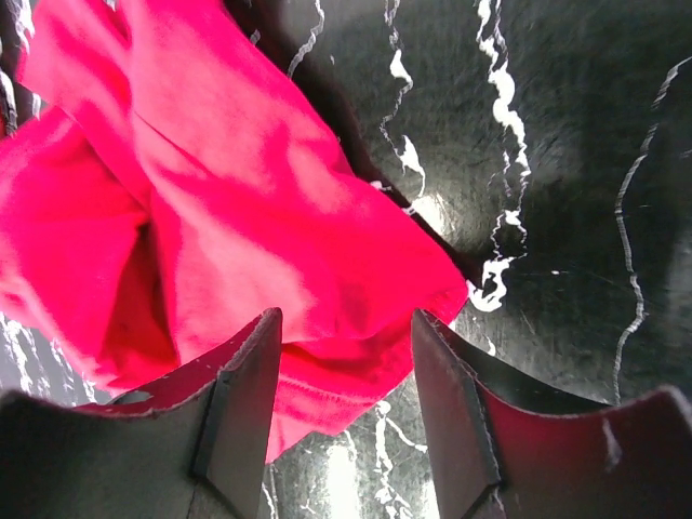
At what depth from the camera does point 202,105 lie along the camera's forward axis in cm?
16.5

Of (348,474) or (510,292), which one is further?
(348,474)

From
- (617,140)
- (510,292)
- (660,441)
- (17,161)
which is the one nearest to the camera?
(660,441)

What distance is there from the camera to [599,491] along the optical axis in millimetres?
44

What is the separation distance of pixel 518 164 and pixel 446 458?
100mm

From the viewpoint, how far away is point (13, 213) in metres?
0.166

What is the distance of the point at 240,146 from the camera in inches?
6.51

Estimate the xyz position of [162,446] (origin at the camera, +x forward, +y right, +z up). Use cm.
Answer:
(5.6, -2.5, -2.4)

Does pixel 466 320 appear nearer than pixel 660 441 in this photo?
No

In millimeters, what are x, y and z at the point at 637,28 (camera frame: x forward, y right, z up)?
(122, 83, 68)

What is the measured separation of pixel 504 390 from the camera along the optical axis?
7.8cm

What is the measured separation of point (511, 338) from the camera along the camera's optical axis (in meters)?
0.160

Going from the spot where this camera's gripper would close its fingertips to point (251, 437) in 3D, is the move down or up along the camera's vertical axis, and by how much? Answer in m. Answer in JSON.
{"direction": "down", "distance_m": 0.023}

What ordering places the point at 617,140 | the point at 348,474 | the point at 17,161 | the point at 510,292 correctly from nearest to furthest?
the point at 617,140
the point at 510,292
the point at 17,161
the point at 348,474

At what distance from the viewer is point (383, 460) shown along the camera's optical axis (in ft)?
0.673

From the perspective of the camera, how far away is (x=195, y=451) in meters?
0.068

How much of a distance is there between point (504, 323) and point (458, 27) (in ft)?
0.355

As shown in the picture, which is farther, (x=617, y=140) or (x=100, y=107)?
(x=100, y=107)

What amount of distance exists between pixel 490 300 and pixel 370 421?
8.8 cm

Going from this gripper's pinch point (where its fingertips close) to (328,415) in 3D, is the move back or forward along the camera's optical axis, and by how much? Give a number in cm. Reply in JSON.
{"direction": "forward", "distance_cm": 2.3}

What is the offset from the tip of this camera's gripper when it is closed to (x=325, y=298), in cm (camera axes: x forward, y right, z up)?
(0.9, -0.7, 0.6)

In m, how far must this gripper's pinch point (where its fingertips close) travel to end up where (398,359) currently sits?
0.035

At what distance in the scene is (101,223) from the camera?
0.610 ft

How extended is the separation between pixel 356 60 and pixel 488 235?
88 mm

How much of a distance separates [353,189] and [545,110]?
0.235 feet

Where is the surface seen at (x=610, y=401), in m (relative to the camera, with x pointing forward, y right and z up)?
(0.146, 0.091, -0.048)

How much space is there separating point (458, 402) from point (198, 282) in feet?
0.439
